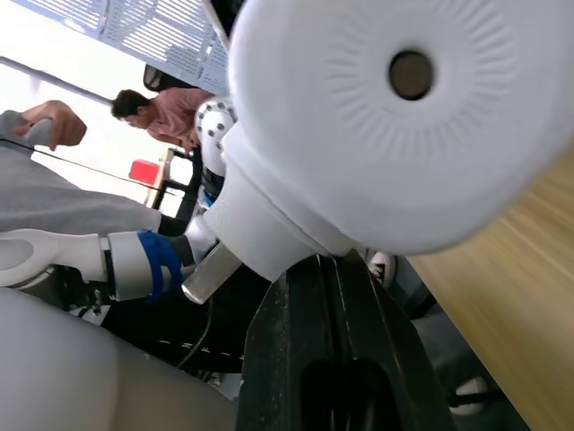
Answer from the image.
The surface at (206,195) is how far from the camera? ~0.303 m.
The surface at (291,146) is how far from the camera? ~0.062 m.
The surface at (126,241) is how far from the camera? ~0.312 m.
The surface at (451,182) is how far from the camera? ~0.061 m.
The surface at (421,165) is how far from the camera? ~0.061 m.
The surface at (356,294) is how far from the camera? ~0.069 m.
